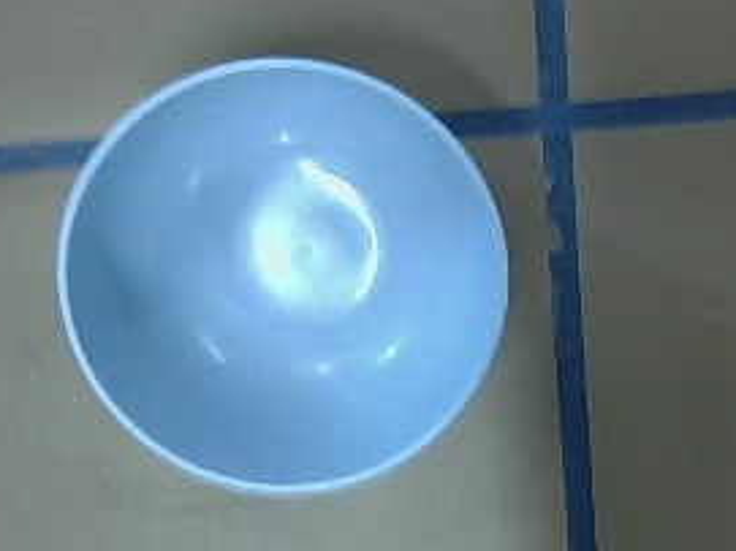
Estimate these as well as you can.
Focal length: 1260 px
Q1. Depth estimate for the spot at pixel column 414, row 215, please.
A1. 16.4 inches

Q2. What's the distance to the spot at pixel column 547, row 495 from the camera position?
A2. 17.3 inches

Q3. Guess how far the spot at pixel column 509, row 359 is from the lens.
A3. 17.1 inches

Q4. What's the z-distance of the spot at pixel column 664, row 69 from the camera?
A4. 16.1 inches

